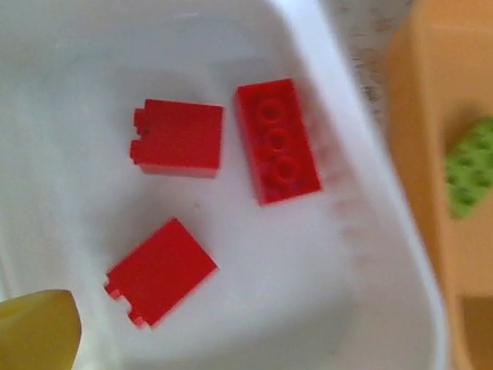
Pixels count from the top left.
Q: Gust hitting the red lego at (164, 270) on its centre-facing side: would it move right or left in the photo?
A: left
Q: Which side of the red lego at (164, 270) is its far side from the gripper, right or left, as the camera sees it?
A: left
